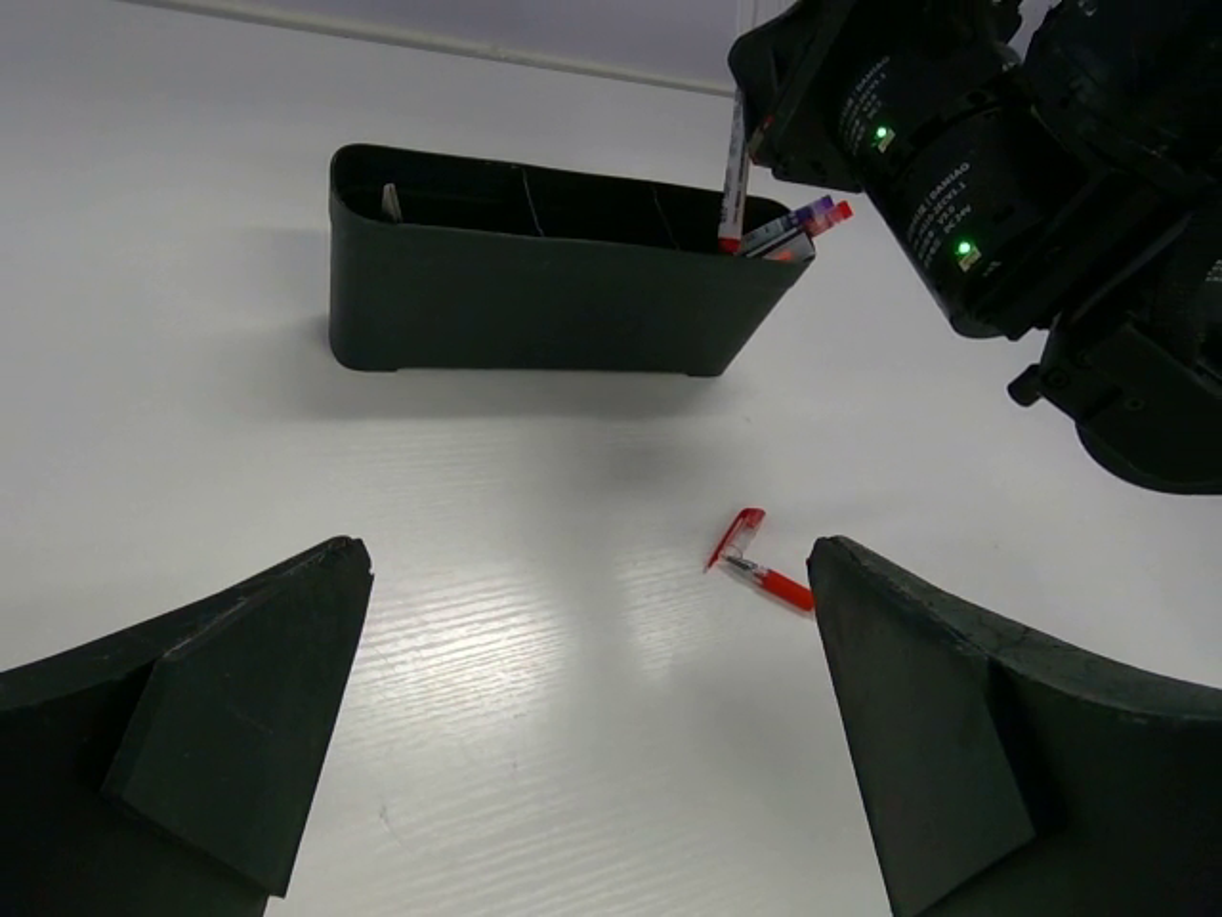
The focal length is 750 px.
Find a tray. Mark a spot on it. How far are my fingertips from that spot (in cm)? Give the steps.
Where the fingertips would meet: at (587, 550), depth ≈ 14.9 cm
Tray: at (535, 295), depth ≈ 35.6 cm
Ahead = object depth - fingertip depth = 35.6 - 14.9 = 20.7 cm
Right of the fingertips ≈ -3.3 cm
Down from the fingertips ≈ -9.9 cm
Distance = sqrt(ahead^2 + right^2 + down^2) = sqrt(20.7^2 + (-3.3)^2 + (-9.9)^2) = 23.2 cm
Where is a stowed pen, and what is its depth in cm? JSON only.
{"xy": [806, 222], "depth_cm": 39.6}
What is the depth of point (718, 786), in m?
0.32
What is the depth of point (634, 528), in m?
0.38
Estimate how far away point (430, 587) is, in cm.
32.3
